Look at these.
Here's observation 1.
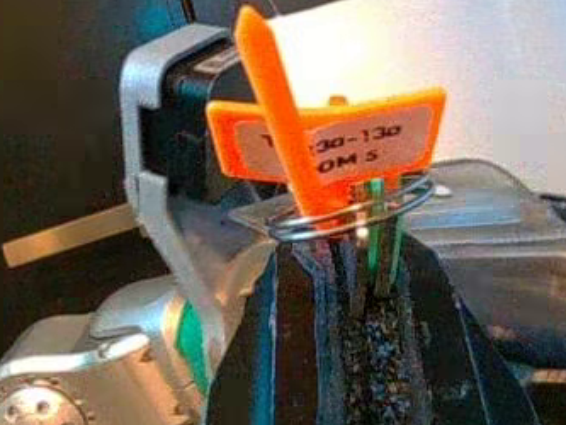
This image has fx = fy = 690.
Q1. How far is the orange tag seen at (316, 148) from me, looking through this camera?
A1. 9.2 centimeters

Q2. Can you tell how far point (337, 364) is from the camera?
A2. 8.0 centimeters

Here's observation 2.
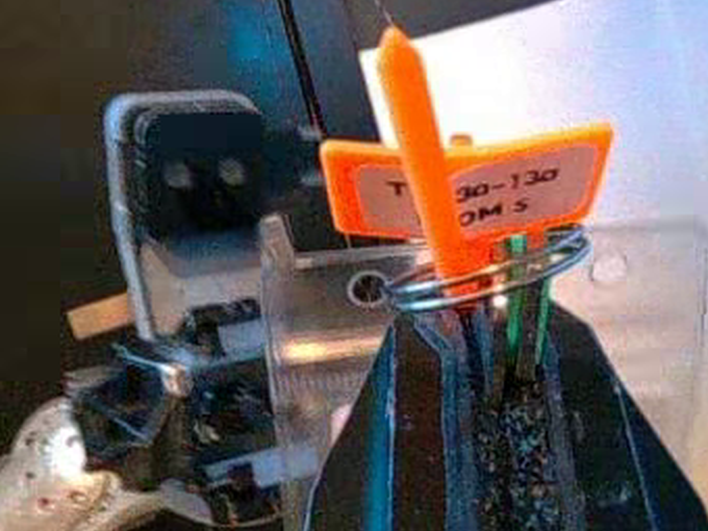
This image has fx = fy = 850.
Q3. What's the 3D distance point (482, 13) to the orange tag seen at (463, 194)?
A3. 61.0 centimeters

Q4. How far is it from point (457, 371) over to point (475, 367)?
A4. 0.2 centimeters

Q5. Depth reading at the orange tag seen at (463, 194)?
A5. 8.3 centimeters

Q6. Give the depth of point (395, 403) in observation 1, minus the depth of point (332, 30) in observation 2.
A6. -61.0 centimeters

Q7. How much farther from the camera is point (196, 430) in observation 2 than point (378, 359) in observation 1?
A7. 17.0 centimeters

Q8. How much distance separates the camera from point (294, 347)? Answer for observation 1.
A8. 8.1 centimeters

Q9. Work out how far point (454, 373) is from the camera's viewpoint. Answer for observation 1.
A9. 7.8 centimeters

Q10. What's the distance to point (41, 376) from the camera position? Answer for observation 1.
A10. 26.9 centimeters

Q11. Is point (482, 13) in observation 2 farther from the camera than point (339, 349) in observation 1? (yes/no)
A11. yes

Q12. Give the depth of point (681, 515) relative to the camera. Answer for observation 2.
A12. 7.2 centimeters

